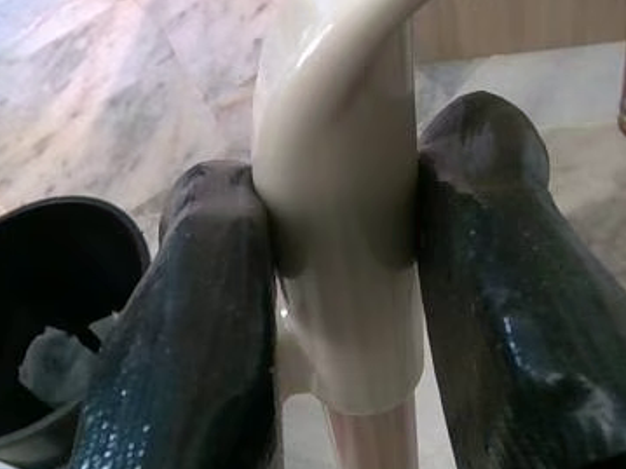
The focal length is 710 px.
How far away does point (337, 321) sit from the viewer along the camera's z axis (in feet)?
0.345

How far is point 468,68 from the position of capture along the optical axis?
3.684 ft

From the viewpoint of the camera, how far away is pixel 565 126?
39.71 inches

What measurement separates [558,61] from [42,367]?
856mm

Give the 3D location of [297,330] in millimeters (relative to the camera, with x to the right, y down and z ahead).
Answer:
(-3, 15, 112)

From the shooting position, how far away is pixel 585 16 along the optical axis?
3.475 ft

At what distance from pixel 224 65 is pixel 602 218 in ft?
2.342

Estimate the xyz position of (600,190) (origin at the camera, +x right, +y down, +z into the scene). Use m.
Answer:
(0.373, -0.057, 0.936)

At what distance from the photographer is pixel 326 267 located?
0.094m

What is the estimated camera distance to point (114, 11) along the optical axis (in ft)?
4.959

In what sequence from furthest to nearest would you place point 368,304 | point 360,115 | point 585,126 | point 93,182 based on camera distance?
point 93,182
point 585,126
point 368,304
point 360,115

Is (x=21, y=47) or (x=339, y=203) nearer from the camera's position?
(x=339, y=203)

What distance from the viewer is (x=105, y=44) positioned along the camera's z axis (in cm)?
144.3

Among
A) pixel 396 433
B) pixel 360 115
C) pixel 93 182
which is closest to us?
pixel 360 115

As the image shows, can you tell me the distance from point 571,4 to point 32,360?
2.944 feet

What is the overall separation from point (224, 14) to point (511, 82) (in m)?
0.606

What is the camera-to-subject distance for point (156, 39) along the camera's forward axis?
1.403 m

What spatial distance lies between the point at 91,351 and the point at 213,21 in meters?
0.744

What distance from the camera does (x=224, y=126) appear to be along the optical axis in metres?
1.192

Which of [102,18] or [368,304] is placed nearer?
[368,304]

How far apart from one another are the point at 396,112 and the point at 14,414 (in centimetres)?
86.5

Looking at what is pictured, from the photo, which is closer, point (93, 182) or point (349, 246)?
point (349, 246)

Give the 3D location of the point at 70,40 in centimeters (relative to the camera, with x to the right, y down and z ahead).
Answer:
(-52.1, -41.6, 148.5)
